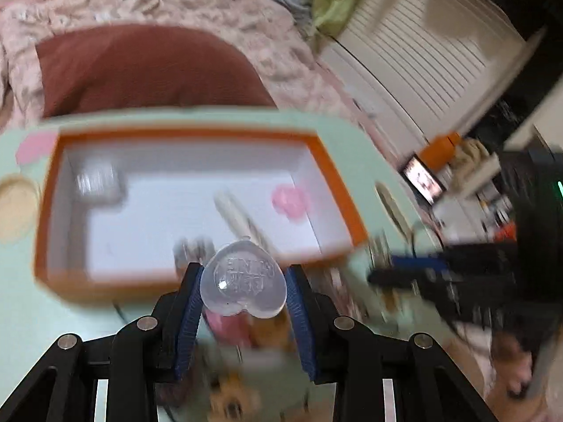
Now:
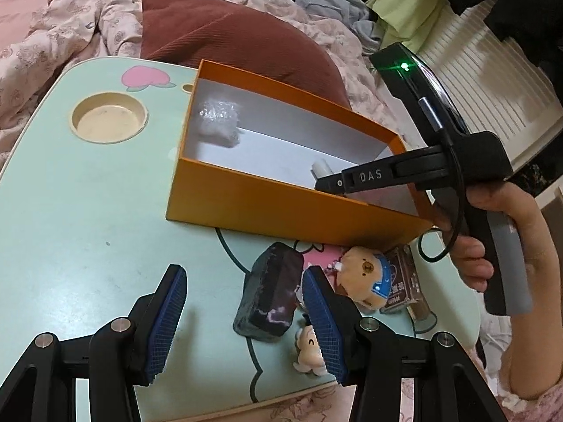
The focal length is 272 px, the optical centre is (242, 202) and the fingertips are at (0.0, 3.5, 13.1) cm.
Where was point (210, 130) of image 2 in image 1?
[93, 198]
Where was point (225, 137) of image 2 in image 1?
[111, 200]
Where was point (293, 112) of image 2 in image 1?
[181, 148]
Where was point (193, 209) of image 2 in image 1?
[77, 297]
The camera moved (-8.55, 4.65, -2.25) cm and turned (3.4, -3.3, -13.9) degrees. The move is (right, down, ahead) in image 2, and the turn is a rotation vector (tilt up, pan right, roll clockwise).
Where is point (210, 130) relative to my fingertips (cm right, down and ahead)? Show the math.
In image 1: (93, 198)
Lens distortion: too large to triangulate
Depth ~ 24.3 cm
Right of the camera ~ -2.9 cm
Down from the camera ~ -6.7 cm
Offset = (right, down, depth) - fingertips = (-2.9, -6.7, 24.3) - (0.0, 3.5, 13.1) = (-2.9, -10.2, 11.2) cm
If I closed now, would that point be between the fingertips? no
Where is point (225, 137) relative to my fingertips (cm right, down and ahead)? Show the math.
In image 1: (111, 200)
Lens distortion: too large to triangulate
Depth ~ 25.5 cm
Right of the camera ~ -1.6 cm
Down from the camera ~ -6.3 cm
Offset = (right, down, depth) - fingertips = (-1.6, -6.3, 25.5) - (0.0, 3.5, 13.1) = (-1.6, -9.8, 12.4) cm
If I closed now, would that point be between the fingertips? no
